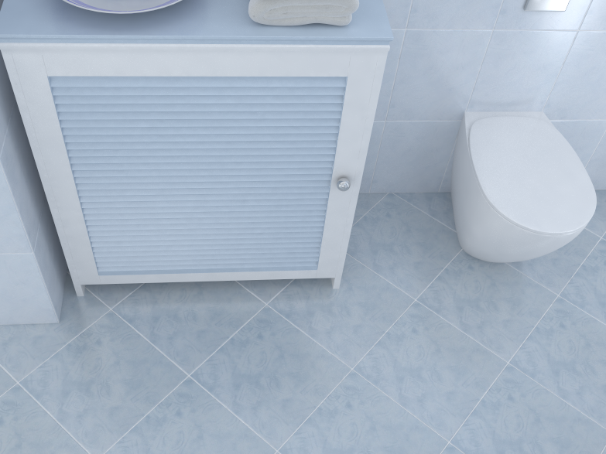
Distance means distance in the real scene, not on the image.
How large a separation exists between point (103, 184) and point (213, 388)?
642 mm

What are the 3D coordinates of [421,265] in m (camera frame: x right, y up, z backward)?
(0.39, -0.13, -2.26)

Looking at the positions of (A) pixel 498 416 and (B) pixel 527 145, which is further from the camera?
(B) pixel 527 145

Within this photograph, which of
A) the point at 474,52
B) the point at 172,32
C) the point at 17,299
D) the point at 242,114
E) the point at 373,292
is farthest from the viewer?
the point at 373,292

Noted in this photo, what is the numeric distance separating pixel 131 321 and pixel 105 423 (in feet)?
1.07

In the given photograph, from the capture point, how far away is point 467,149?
2.10 m

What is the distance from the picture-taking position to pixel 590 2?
6.37 ft

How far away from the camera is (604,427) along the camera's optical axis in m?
1.93

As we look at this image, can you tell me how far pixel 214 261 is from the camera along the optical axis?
2.01m

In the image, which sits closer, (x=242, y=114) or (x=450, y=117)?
(x=242, y=114)

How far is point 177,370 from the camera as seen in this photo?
1937 mm

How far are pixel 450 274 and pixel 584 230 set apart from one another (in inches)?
21.7

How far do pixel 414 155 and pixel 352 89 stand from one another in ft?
2.65

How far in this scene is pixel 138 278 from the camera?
80.1 inches

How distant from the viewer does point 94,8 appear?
1400 millimetres

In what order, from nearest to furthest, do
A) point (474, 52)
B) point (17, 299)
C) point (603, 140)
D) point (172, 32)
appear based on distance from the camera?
point (172, 32) → point (17, 299) → point (474, 52) → point (603, 140)

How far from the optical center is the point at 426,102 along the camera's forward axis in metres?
2.16

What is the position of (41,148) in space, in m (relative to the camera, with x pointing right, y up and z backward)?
(-0.62, 0.18, -1.62)

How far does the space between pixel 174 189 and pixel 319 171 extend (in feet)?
1.23

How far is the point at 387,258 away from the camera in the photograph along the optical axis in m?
2.27

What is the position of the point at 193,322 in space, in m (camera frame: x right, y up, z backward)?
(-0.33, -0.29, -2.05)

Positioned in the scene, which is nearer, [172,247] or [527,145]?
[172,247]

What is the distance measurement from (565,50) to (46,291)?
5.41ft
